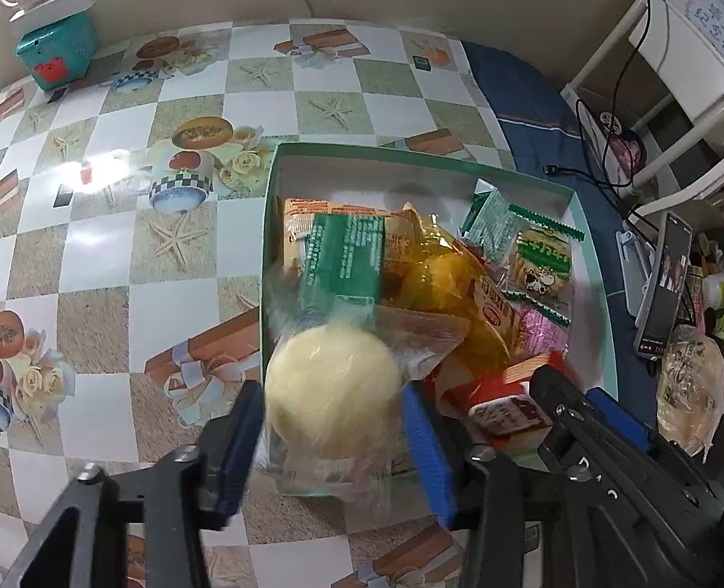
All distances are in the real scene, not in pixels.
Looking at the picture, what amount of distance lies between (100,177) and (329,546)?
0.34m

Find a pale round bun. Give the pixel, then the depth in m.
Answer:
[333,392], 0.112 m

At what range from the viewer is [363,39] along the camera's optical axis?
0.32 metres

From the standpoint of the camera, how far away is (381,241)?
0.595 feet

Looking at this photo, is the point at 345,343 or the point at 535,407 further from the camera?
the point at 535,407

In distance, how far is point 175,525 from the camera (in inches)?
1.87

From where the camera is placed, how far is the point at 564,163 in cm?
35.3

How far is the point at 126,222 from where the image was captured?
213mm

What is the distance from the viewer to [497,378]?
193 millimetres

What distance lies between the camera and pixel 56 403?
0.16 metres

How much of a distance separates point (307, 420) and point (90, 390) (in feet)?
0.60

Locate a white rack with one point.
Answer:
(695,85)

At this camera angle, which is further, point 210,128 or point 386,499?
point 210,128

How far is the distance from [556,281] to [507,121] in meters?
0.23

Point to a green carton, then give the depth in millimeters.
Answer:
(344,264), 175 millimeters

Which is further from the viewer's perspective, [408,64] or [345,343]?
[408,64]

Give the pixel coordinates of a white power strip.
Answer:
[60,2]

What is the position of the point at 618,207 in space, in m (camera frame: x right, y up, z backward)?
(0.357, 0.119, -0.364)

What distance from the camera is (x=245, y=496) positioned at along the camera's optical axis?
0.18 m

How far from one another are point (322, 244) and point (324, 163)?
0.10 m

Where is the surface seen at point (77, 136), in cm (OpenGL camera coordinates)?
(-27.0, 15.7, -21.9)
